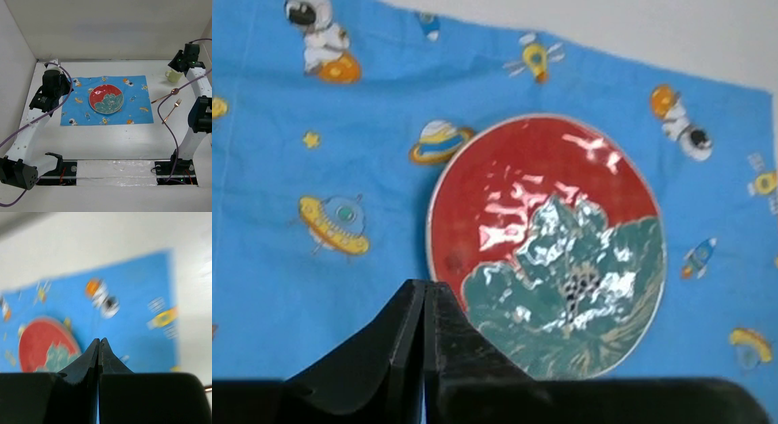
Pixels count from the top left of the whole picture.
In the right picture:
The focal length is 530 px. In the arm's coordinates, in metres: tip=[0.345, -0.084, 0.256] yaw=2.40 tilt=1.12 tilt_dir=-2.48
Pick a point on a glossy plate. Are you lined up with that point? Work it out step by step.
Glossy plate: at (548, 245)
Spot straight below the gripper: (326, 319)
Gap right in the image ~ 0.175 m
Gap up in the image ~ 0.060 m
Image right, in the arm's axes = (cos(yaw), sin(yaw)) = (cos(2.40), sin(2.40)) = (-0.737, 0.675)
Image up, in the arm's axes = (-sin(yaw), cos(yaw)) = (-0.675, -0.737)
Move = gap right * image right + gap up * image up = 0.175 * (-0.737, 0.675) + 0.060 * (-0.675, -0.737) = (-0.169, 0.074) m
New position = tip + move = (0.345, -0.084) + (-0.169, 0.074) = (0.176, -0.010) m
Length of the move = sqrt((-0.169)**2 + 0.074**2) = 0.184 m
Lined up (within 0.02 m)? 0.184 >= 0.02, so no
